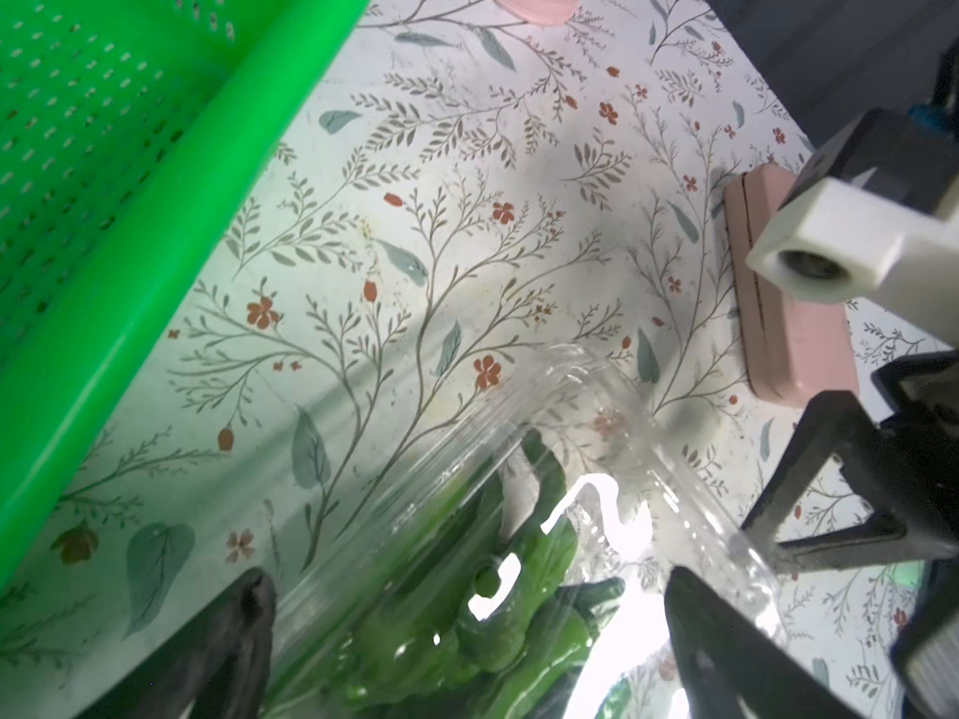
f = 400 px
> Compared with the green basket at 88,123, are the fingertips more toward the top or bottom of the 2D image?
The fingertips are nearer the bottom of the 2D image than the green basket at 88,123.
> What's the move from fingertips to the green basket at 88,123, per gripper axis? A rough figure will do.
I can touch the green basket at 88,123 with my fingertips by moving 155 mm left, 94 mm up and 126 mm forward.
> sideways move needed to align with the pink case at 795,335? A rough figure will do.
The left/right gap between the gripper fingers and the pink case at 795,335 measures 208 mm right.
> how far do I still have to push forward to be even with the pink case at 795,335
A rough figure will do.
The axial distance from the jaws to the pink case at 795,335 is 169 mm.
